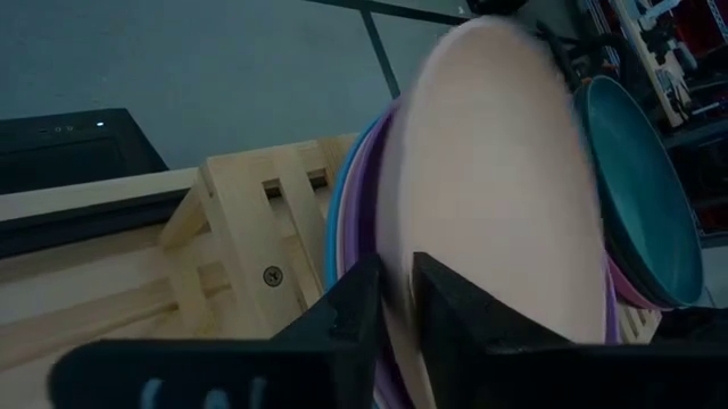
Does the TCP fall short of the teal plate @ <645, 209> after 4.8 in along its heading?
Yes
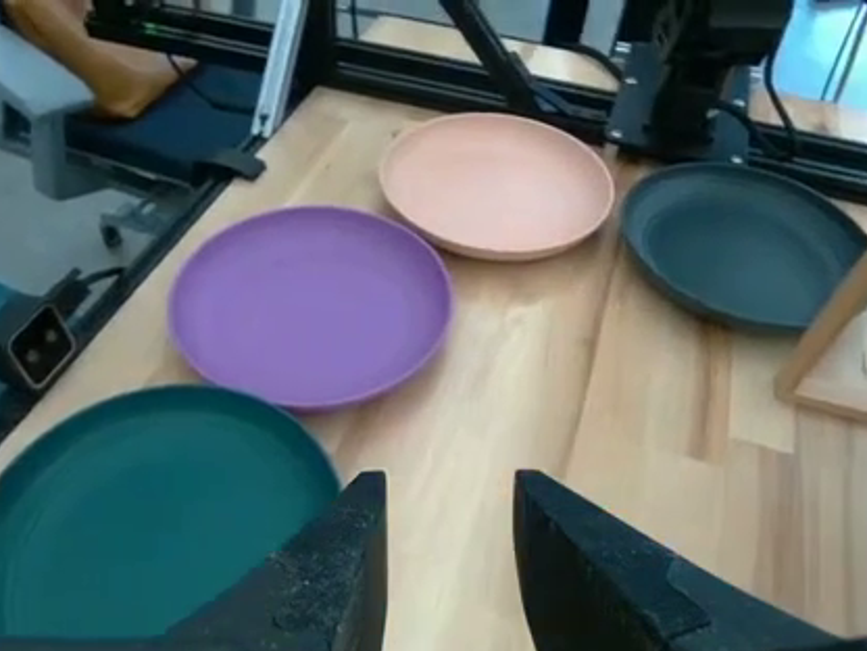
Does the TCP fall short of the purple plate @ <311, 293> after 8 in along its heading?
Yes
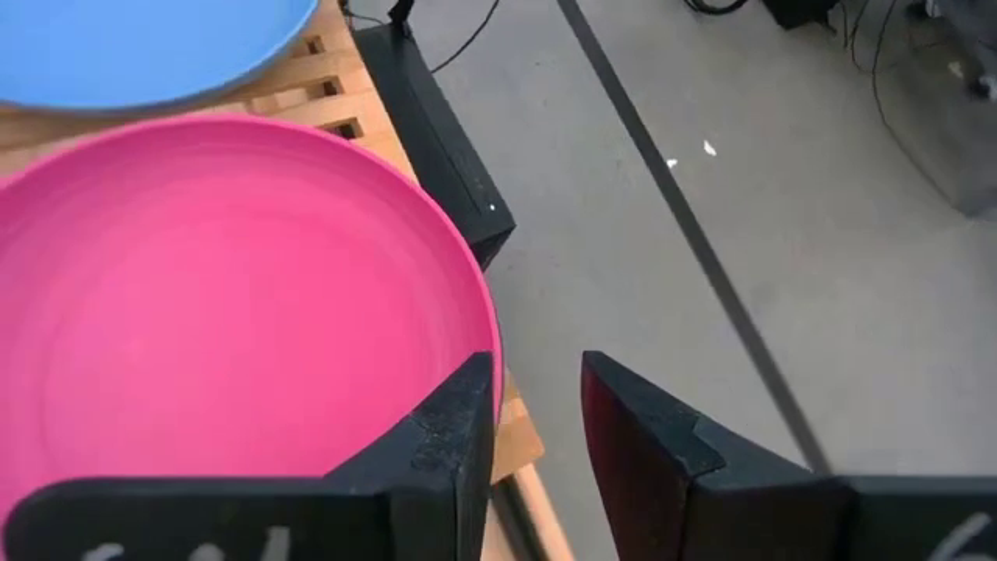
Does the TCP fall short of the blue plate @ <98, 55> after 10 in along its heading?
No
